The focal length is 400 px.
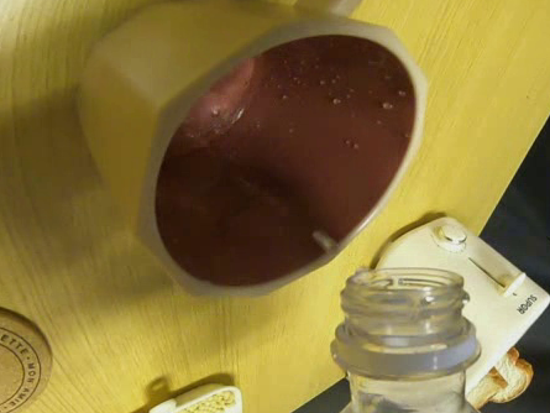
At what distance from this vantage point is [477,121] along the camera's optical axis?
1.093 ft

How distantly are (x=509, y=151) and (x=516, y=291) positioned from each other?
0.210 meters

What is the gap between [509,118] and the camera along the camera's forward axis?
370mm

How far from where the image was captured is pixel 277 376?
41.5 cm

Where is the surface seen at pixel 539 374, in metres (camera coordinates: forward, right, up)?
(0.603, 0.510, -0.369)

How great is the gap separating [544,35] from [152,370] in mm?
459

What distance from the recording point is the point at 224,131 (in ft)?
0.532

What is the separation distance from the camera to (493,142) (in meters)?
0.384

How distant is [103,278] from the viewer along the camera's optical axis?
0.193 meters

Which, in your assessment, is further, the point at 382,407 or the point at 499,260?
the point at 499,260

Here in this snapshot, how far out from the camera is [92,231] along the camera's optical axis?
0.573ft

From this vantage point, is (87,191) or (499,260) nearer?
(87,191)

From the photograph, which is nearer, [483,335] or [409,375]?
[409,375]

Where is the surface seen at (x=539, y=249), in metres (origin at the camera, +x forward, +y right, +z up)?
(0.886, 0.678, -0.102)

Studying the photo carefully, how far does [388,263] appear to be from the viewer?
1.207 ft

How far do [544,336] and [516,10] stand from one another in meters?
0.775

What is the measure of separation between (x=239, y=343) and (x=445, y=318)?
26.8 centimetres
